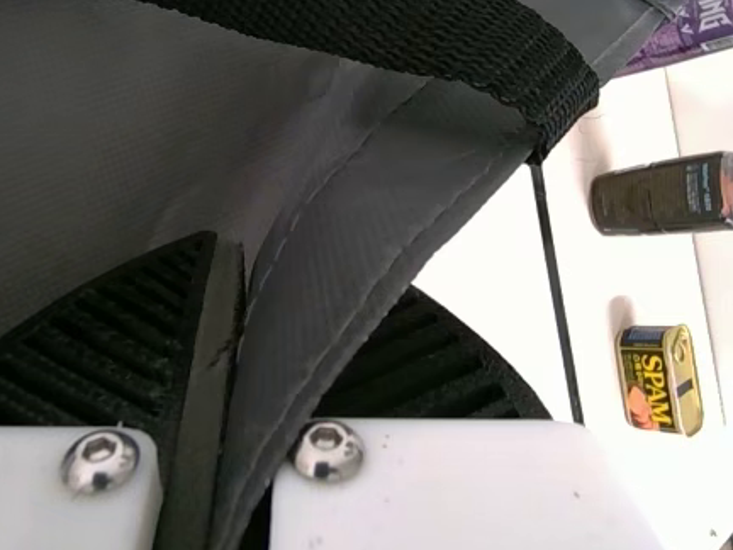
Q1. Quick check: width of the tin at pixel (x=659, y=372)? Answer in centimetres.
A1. About 6.6 cm.

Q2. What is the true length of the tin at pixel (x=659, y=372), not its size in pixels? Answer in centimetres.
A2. About 9.3 cm.

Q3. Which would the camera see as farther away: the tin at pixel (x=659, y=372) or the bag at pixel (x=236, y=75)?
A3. The tin.

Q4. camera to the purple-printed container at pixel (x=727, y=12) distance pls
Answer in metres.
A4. About 0.524 m.

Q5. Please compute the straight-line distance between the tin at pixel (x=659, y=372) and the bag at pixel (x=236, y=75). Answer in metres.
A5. About 0.541 m.

